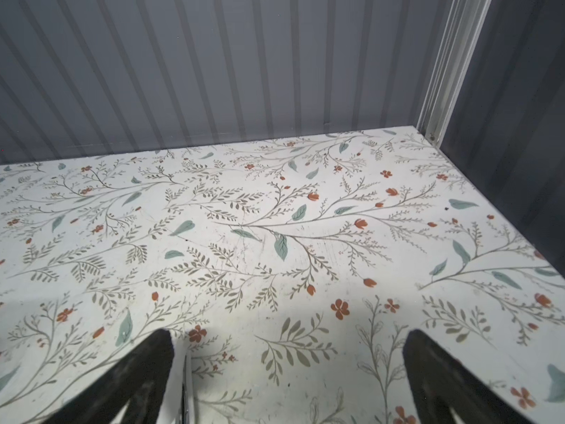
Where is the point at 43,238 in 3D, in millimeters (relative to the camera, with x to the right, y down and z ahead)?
(-308, 32, 316)

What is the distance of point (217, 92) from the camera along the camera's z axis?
17.01 inches

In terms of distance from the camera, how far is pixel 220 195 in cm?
34.7

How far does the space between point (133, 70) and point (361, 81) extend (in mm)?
398

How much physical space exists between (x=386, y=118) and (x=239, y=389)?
478 millimetres

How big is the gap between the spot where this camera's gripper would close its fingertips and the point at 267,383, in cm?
11.3

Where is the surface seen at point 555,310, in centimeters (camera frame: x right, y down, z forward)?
(23.0, 7.7, 19.5)

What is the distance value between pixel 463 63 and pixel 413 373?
0.468m

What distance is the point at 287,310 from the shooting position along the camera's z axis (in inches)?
8.63

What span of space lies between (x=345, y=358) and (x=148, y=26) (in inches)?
19.33

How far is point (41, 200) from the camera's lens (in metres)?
0.378

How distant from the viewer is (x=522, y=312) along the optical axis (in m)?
0.196

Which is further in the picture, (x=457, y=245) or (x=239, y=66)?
(x=239, y=66)

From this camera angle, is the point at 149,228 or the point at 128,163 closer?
the point at 149,228

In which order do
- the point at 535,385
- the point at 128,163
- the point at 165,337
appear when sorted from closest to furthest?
the point at 165,337, the point at 535,385, the point at 128,163

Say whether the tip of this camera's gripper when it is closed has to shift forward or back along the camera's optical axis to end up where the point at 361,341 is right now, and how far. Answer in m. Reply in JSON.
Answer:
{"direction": "forward", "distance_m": 0.099}

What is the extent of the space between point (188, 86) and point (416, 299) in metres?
0.458

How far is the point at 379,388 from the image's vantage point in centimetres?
17.2

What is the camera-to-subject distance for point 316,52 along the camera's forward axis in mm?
391

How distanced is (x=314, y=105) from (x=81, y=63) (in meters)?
0.401

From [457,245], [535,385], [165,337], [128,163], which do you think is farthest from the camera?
[128,163]

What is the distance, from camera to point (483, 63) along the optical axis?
33.7 centimetres

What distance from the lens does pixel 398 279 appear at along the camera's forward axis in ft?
0.750

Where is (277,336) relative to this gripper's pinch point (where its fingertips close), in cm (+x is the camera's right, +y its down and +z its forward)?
(-0.6, 5.0, 10.9)

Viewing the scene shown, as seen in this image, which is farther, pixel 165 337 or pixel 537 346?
pixel 537 346

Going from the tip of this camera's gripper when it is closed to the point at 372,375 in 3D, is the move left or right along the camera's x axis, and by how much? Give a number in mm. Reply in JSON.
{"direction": "right", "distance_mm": 66}

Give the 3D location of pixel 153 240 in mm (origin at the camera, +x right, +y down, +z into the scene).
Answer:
(-157, 32, 296)
